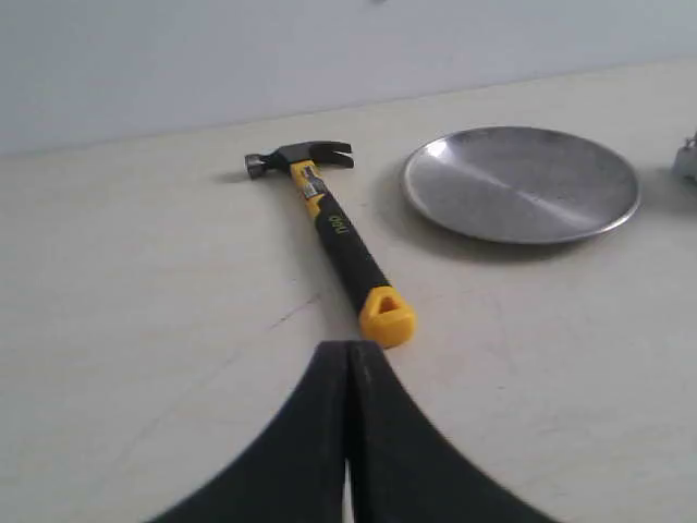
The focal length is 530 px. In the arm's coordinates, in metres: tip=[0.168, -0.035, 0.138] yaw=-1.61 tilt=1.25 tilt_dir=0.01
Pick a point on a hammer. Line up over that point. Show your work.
Hammer: pixel (332, 233)
Where the gripper would land: below the image
Error right in the image: about -0.035 m
Error up in the image: about 0.254 m
Image right, in the arm's axes = (cos(yaw), sin(yaw)) = (cos(-1.61), sin(-1.61)) = (-0.039, -0.999)
Image up, in the arm's axes = (-sin(yaw), cos(yaw)) = (0.999, -0.039)
Move = error right * image right + error up * image up = -0.035 * (-0.039, -0.999) + 0.254 * (0.999, -0.039) = (0.255, 0.025) m
New position = tip + move = (0.168, -0.035) + (0.255, 0.025) = (0.423, -0.010) m
Length of the move = sqrt(0.255^2 + 0.025^2) = 0.256 m
Already lined up (within 0.02 m)? 0.256 >= 0.02, so no
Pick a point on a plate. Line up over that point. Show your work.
Plate: pixel (522, 183)
Where the gripper would land: below the image
Error right in the image: about 0.134 m
Error up in the image: about 0.344 m
Image right, in the arm's axes = (cos(yaw), sin(yaw)) = (cos(-1.61), sin(-1.61)) = (-0.039, -0.999)
Image up, in the arm's axes = (-sin(yaw), cos(yaw)) = (0.999, -0.039)
Move = error right * image right + error up * image up = 0.134 * (-0.039, -0.999) + 0.344 * (0.999, -0.039) = (0.338, -0.147) m
New position = tip + move = (0.168, -0.035) + (0.338, -0.147) = (0.506, -0.182) m
Length of the move = sqrt(0.338^2 + (-0.147)^2) = 0.369 m
Already lined up (within 0.02 m)? 0.369 >= 0.02, so no
